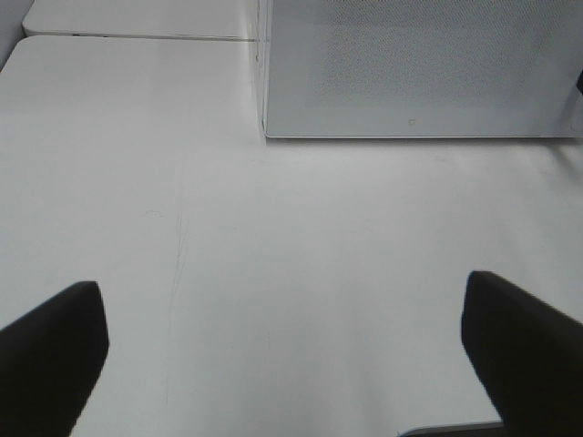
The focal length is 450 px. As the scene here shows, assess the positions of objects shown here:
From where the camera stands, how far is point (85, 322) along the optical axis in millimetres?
109

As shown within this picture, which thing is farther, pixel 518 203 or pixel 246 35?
pixel 246 35

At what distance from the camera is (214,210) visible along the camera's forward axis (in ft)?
1.525

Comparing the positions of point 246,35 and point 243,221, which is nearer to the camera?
point 243,221

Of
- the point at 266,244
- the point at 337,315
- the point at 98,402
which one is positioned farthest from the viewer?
the point at 266,244

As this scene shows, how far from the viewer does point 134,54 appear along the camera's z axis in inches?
25.75

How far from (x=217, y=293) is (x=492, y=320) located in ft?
1.045

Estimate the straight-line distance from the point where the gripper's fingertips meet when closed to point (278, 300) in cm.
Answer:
28.4

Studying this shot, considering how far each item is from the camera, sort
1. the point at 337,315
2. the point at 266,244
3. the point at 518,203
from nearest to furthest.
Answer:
the point at 337,315
the point at 266,244
the point at 518,203

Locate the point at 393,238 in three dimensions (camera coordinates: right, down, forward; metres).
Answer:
(0.103, 0.040, 0.450)

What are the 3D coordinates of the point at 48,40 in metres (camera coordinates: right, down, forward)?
(-0.354, -0.233, 0.667)

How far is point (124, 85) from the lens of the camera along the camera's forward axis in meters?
0.602

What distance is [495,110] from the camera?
20.54 inches

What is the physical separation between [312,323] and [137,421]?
0.500 ft

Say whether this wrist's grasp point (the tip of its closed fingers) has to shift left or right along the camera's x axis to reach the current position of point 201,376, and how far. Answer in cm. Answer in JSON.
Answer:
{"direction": "left", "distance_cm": 6.8}

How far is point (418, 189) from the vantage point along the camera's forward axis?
1.637 ft

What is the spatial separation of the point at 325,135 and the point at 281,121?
5.7 cm

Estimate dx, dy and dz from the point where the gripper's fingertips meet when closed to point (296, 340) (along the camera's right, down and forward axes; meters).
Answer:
(0.006, 0.086, 0.254)

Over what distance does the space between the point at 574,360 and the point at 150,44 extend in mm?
698

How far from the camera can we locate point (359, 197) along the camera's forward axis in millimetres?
487

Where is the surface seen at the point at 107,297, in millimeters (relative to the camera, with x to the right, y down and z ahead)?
(-158, 86, 392)

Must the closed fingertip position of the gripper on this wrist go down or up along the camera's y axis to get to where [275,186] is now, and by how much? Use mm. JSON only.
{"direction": "up", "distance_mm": 45}

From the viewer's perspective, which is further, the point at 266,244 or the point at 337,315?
the point at 266,244

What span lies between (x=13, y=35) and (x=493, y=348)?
76.9 cm

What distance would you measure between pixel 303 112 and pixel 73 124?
27.9cm

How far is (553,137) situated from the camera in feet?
1.871

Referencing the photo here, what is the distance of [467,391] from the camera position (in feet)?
1.163
